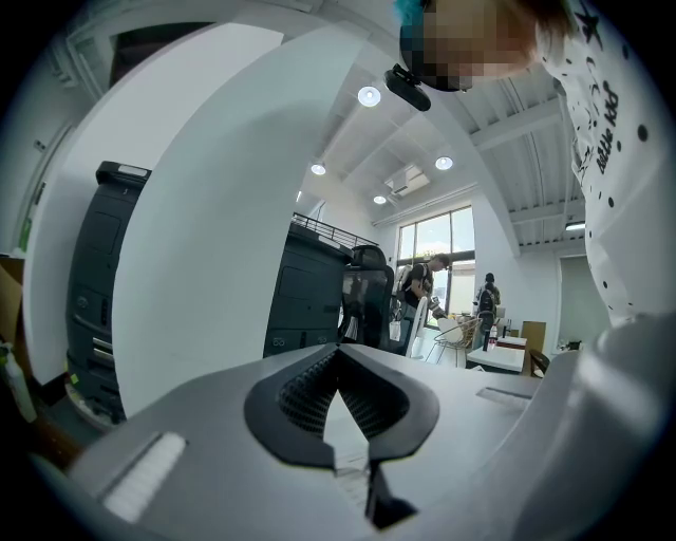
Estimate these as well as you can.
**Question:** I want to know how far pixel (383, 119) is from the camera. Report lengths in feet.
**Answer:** Close to 11.3 ft.

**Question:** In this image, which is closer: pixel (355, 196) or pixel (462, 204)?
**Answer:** That's pixel (462, 204).

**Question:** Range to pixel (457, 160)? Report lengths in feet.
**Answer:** 12.3 ft from the camera.

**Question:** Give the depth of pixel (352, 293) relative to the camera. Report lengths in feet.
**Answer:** Somewhere near 3.7 ft.

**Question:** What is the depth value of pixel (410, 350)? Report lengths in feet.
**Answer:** I'd say 1.5 ft.

